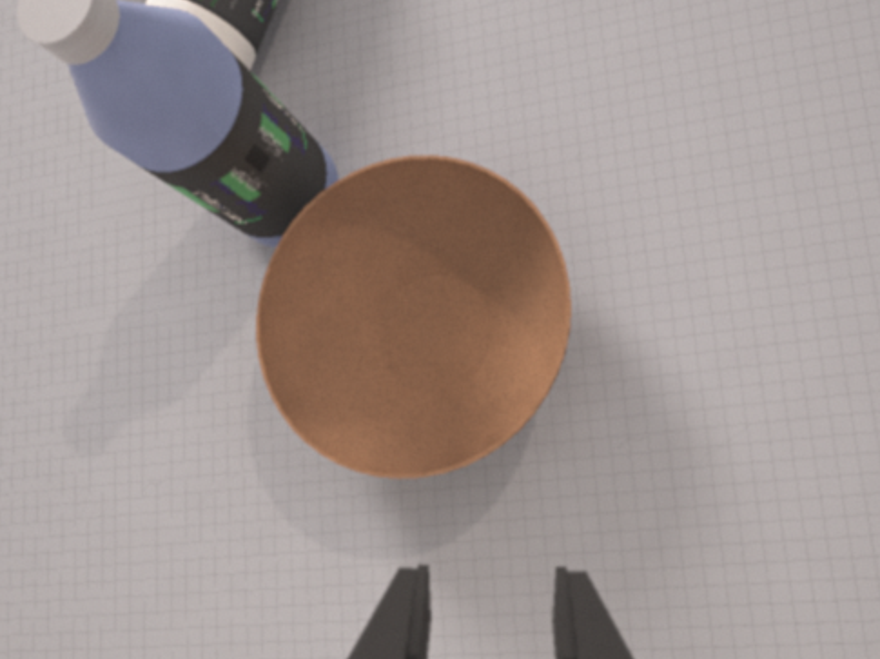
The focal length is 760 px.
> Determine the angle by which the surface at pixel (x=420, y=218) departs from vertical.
51°.
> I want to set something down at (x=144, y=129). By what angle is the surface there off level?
61°.
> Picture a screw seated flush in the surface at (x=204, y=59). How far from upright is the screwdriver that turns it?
61°.
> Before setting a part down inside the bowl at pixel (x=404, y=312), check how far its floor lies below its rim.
4.4 cm.
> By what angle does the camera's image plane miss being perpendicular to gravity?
21°.
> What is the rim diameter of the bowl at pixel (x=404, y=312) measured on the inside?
14.1 cm.
